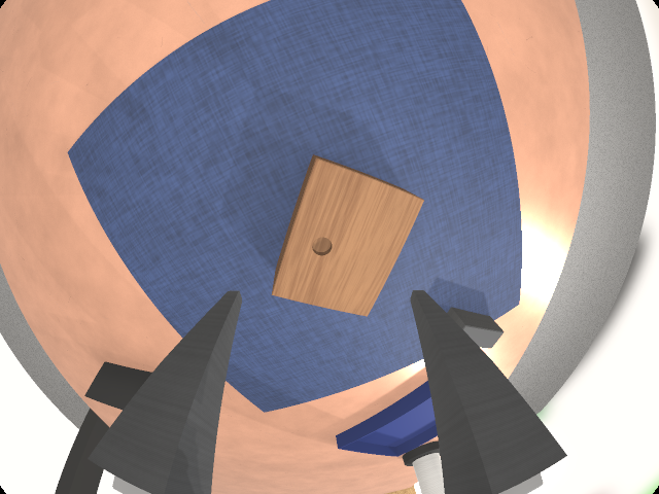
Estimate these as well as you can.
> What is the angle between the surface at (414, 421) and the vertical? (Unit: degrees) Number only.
90
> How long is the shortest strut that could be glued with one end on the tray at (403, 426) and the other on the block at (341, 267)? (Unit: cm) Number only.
16.9
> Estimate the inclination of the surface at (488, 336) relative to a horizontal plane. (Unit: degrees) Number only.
1
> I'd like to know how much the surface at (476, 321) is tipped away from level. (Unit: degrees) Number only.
90
